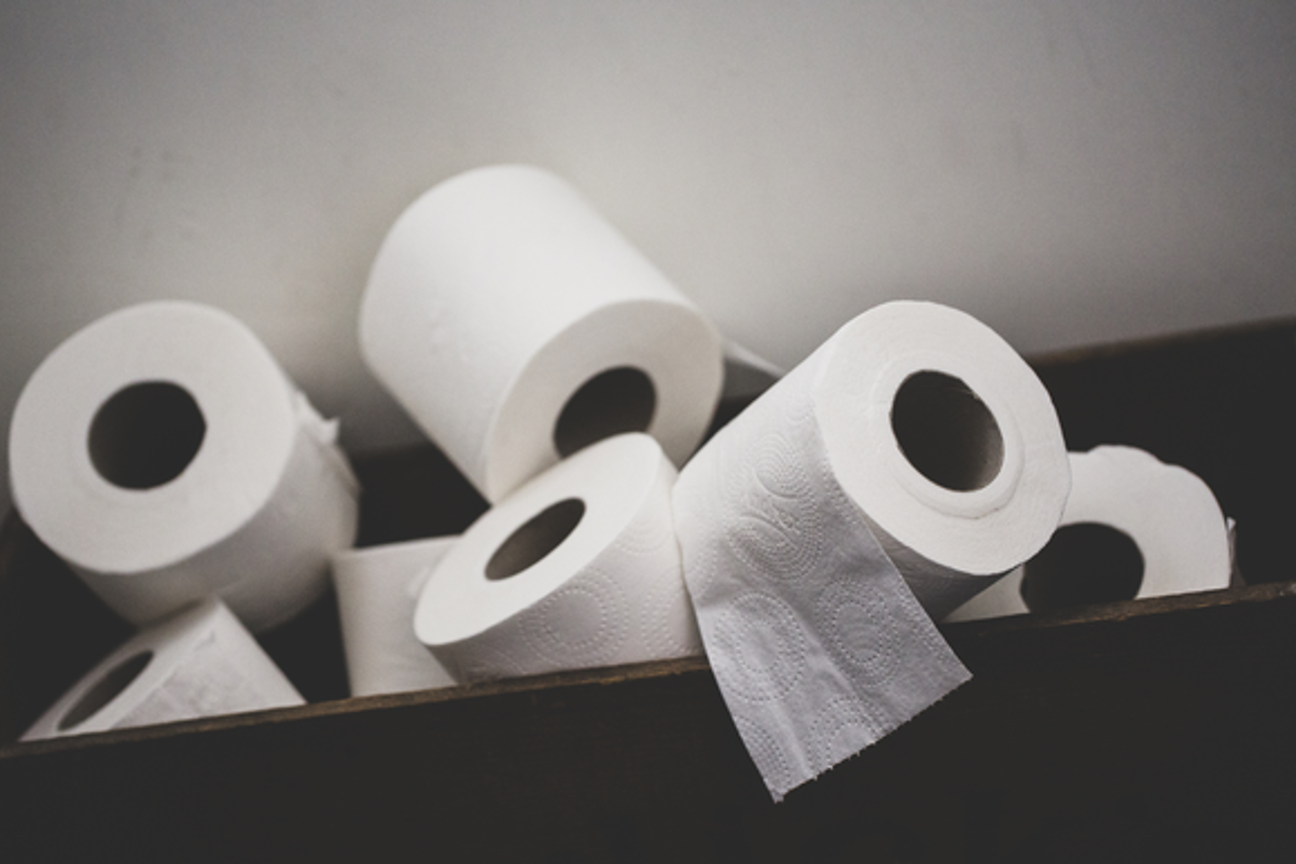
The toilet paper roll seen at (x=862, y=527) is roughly 11.7 cm across.
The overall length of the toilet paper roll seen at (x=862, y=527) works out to 18.3 cm.
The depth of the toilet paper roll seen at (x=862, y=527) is 48.5 cm.
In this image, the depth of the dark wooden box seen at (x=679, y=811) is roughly 55.7 cm.
